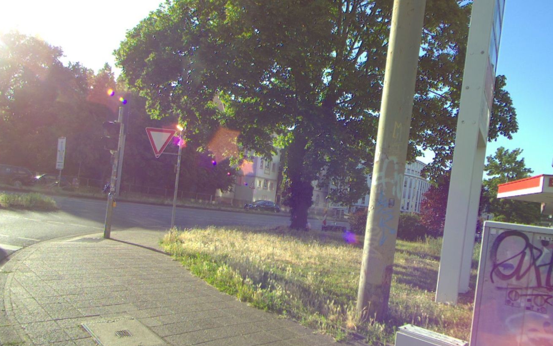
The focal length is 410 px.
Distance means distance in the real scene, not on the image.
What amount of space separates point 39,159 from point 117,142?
36.5 m

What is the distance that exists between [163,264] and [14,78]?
200 ft

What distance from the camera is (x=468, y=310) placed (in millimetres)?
5626

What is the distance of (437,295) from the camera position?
259 inches

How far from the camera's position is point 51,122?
4807 cm

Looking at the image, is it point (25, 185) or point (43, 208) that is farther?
point (25, 185)

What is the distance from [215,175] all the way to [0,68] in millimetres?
31499

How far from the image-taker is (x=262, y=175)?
65.3 meters

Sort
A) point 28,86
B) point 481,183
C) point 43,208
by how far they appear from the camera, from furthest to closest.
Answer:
point 28,86, point 43,208, point 481,183

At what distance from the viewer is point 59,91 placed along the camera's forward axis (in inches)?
2060

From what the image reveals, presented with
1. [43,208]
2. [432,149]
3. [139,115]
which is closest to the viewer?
[432,149]

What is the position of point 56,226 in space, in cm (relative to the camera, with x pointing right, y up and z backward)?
(-680, -161, -1275)

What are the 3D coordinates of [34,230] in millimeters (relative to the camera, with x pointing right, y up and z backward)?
(-6617, -1503, -11302)

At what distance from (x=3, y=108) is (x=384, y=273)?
6540 cm

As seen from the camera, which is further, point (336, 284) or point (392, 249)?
point (336, 284)

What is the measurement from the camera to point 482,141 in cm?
736

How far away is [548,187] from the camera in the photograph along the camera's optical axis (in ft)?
71.9

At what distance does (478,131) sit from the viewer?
6188 millimetres

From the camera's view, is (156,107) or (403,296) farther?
(156,107)

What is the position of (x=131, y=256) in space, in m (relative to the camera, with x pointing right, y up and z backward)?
(-2.84, -1.58, -8.06)

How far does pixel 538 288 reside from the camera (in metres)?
3.24

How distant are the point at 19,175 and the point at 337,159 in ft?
79.9

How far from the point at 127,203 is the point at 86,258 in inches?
899
